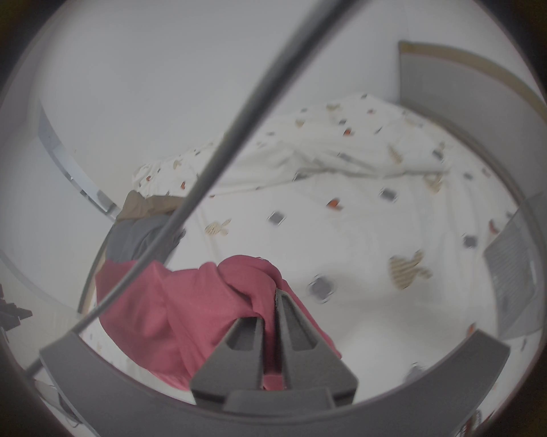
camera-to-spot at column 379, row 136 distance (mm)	344
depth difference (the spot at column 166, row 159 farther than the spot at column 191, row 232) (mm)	416
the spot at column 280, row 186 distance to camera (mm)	441
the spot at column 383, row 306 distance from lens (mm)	182
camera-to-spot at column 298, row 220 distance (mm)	343
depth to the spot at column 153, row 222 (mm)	388
